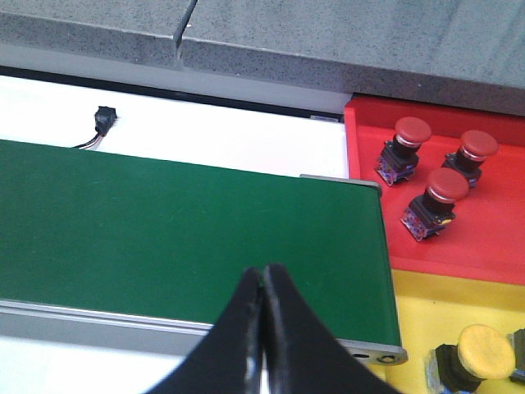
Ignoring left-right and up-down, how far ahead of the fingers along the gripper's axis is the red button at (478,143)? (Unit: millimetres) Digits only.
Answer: 315
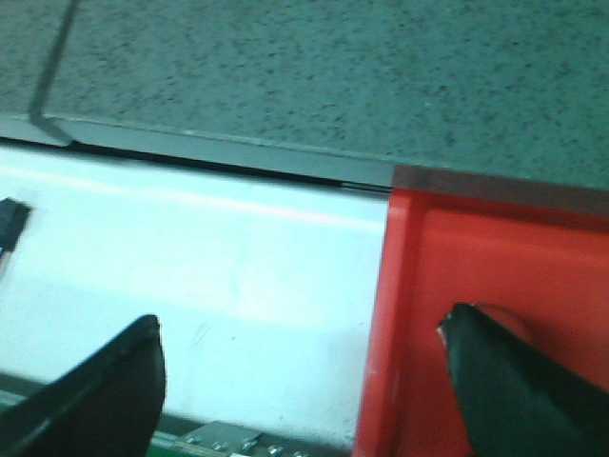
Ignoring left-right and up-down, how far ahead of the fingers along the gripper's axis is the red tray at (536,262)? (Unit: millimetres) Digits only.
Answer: 182
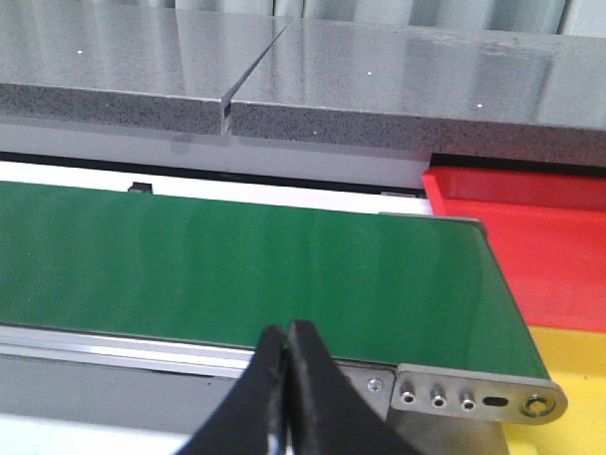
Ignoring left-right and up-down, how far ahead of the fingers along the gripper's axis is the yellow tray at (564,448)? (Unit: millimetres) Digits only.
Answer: 123
